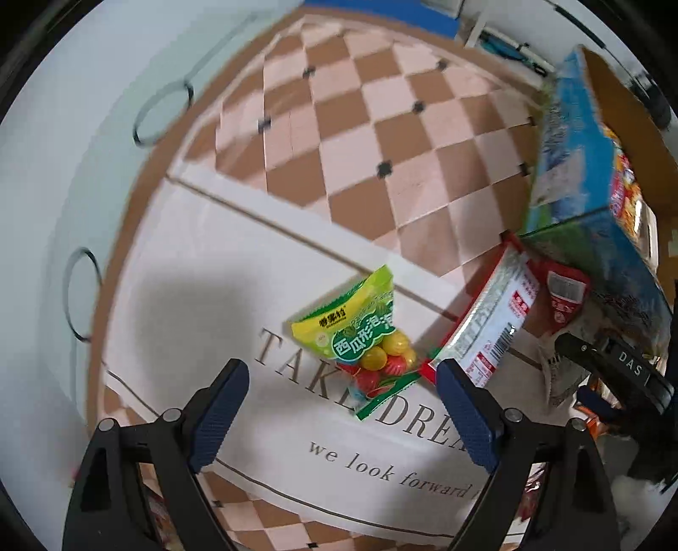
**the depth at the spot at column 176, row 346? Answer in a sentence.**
It's roughly 19.2 cm from the lens.

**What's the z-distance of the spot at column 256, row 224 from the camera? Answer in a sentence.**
I'd say 19.3 cm.

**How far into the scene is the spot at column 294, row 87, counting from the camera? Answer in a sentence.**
It's about 19.6 cm away.

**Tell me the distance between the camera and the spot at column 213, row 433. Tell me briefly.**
7.1 cm or so.

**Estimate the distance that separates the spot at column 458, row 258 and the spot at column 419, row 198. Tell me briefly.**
Just about 5.5 cm.

